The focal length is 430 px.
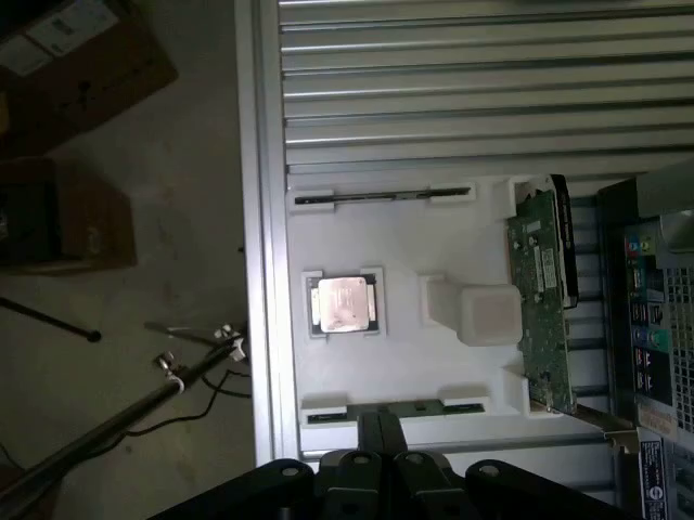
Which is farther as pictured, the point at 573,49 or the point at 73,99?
the point at 73,99

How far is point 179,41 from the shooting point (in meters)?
1.211

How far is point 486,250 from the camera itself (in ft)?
1.111

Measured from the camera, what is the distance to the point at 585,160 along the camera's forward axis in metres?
0.353

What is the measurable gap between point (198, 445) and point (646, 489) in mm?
1110

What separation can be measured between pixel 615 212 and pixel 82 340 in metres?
1.307

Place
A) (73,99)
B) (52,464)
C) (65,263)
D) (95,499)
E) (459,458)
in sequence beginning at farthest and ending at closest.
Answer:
(95,499) > (73,99) > (65,263) > (459,458) > (52,464)

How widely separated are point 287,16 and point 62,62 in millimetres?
884

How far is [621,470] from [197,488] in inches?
44.93

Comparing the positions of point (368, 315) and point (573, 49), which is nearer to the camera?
point (368, 315)

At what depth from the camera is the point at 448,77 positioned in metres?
0.353

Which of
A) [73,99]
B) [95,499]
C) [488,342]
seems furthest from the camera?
[95,499]

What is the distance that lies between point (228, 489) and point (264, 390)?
0.859 feet

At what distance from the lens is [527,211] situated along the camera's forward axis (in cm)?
30.0

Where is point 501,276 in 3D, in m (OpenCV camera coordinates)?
(0.123, 0.009, 0.338)

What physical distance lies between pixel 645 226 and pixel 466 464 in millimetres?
226

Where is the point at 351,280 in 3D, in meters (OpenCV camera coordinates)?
(0.004, 0.011, 0.325)

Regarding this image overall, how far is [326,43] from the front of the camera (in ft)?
1.162

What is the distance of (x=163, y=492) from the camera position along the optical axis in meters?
1.173

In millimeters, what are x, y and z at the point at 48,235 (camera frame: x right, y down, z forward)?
(-629, -62, 892)

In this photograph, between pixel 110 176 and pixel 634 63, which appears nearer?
pixel 634 63

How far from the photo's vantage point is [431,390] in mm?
337

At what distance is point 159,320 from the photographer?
1180 mm
